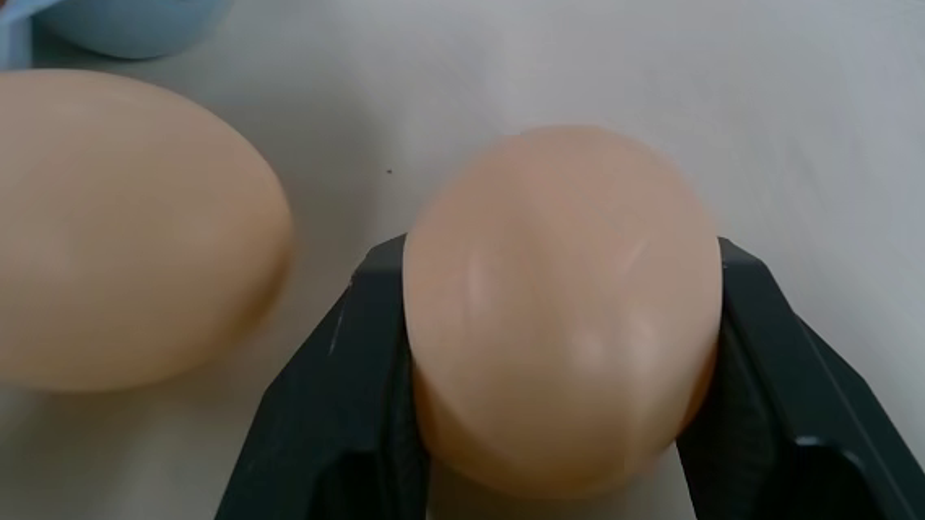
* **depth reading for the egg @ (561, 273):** 63 mm
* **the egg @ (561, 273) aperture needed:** 33 mm
